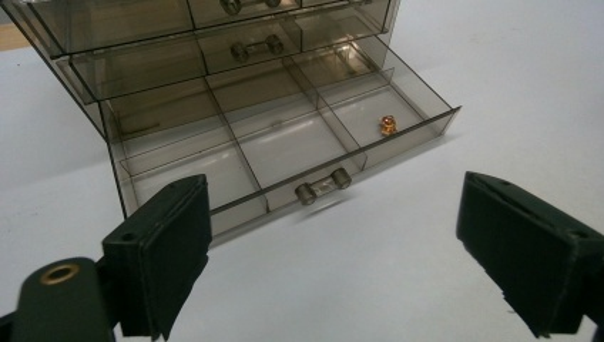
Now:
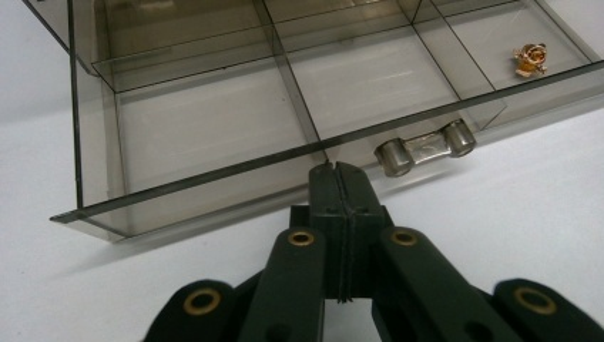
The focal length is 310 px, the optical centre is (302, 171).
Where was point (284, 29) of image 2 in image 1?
[236, 122]
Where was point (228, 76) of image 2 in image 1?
[203, 156]
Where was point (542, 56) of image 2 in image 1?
[393, 122]
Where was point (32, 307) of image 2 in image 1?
hidden
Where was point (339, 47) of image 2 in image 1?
[272, 130]
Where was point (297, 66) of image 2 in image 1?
[244, 145]
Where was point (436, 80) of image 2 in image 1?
[333, 143]
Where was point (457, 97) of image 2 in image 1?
[347, 152]
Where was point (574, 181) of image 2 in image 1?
[415, 193]
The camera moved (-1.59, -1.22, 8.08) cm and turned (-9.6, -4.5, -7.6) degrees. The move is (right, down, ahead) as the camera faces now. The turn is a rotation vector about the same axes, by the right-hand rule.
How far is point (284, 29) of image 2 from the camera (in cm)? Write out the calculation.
Same point in image 1: (236, 122)
Lens distortion: small
Corrected for the turn = (236, 122) rotated by (9.6, 4.5, 7.6) degrees = (269, 61)
Disparity in y = 61 - 29 = 32 px
Pixels from centre = 61 - 171 = -110 px
Depth = (focal length · move down - pixels from centre · move ahead) / disparity = (310 · (-1.22) - (-110) · 8.08) / 32 = (-378.2 - (-888.8)) / 32 = 510.6 / 32 = 16.0 cm
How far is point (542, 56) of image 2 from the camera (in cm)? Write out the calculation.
Same point in image 1: (393, 122)
Lens distortion: small
Corrected for the turn = (393, 122) rotated by (9.6, 4.5, 7.6) degrees = (434, 80)
Disparity in x = 434 - 542 = -108 px
Pixels from centre = 434 - 302 = 132 px
Depth = (focal length · move right - pixels from centre · move ahead) / disparity = (310 · (-1.59) - 132 · 8.08) / (-108) = (-492.9 - 1066.56) / (-108) = -1559.46 / (-108) = 14.4 cm
